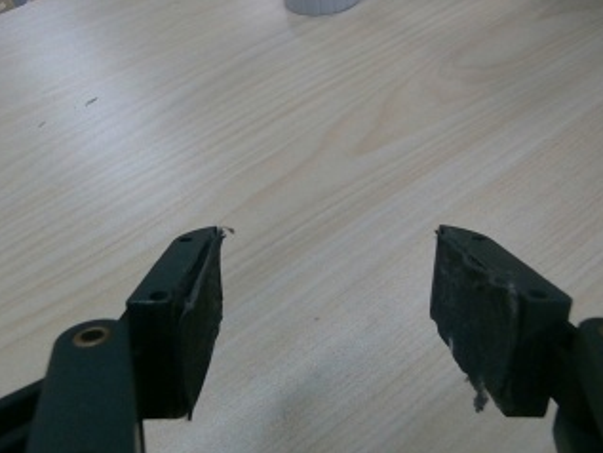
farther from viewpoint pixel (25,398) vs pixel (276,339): Pixel (276,339).
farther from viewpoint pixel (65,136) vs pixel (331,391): Pixel (65,136).
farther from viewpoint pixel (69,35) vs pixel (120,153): Pixel (69,35).
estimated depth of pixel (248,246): 18.1 centimeters.
